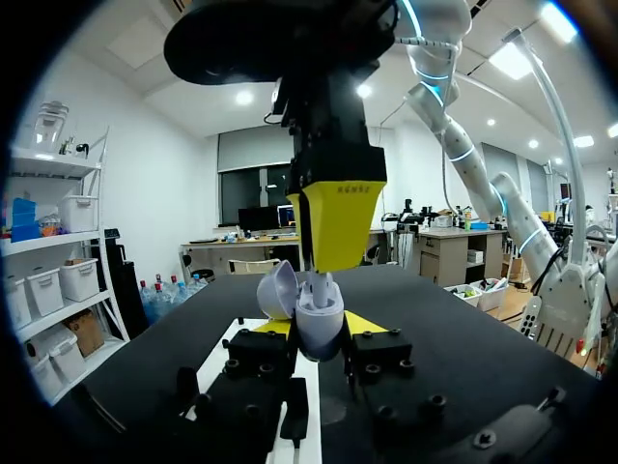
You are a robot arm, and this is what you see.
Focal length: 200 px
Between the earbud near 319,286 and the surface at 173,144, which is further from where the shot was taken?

the surface at 173,144

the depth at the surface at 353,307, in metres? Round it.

0.4 meters

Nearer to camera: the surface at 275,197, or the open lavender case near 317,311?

the open lavender case near 317,311

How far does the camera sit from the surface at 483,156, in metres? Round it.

2.8 meters

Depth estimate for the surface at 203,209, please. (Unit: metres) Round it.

2.9 meters

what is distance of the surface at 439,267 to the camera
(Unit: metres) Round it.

1.6 meters

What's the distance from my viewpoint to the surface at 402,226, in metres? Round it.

2.3 meters

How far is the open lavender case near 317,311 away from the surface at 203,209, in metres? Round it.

3.4 meters

